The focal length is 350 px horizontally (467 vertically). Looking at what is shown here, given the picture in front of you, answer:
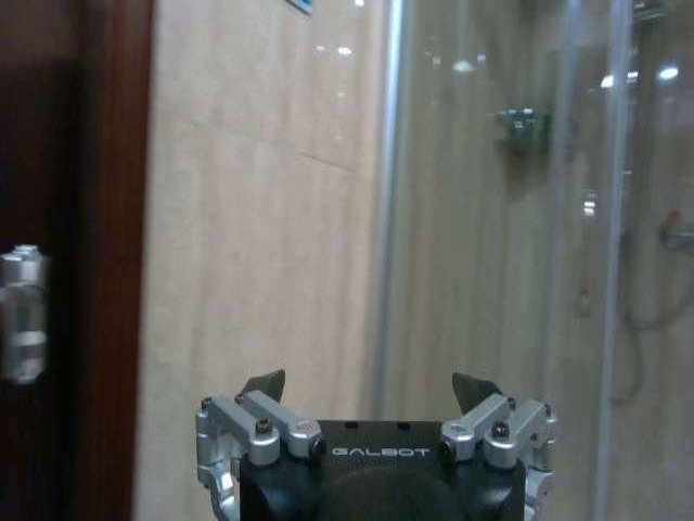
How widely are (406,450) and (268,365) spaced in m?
0.58

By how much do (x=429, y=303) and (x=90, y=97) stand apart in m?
0.64

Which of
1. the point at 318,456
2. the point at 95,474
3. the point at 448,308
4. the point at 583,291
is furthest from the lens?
the point at 448,308

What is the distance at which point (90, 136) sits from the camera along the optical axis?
46.7cm

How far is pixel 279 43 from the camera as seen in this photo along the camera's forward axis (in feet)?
2.11

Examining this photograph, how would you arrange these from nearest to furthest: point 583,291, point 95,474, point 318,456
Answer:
point 318,456 → point 95,474 → point 583,291

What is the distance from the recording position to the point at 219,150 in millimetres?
576

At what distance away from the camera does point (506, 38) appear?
0.68 meters

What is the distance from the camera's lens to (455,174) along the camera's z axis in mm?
741

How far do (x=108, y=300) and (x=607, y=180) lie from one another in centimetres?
76.2

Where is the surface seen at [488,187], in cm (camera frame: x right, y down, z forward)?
(26.9, -11.4, 69.1)

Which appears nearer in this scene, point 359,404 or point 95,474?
point 95,474

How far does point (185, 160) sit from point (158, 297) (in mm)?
161

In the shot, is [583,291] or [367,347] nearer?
[583,291]

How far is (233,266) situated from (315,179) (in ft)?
0.71

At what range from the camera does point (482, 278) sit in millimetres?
690

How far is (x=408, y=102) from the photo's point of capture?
83.1cm

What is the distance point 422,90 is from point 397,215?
220 millimetres

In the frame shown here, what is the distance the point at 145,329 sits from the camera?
51.4 cm

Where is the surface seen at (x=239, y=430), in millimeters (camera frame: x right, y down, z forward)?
(-42, 47, 133)

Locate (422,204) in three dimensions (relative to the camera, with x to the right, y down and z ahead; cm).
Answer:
(16.0, -10.1, 79.4)

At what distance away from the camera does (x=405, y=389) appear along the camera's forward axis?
2.624 ft

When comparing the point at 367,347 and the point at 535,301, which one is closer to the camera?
the point at 535,301
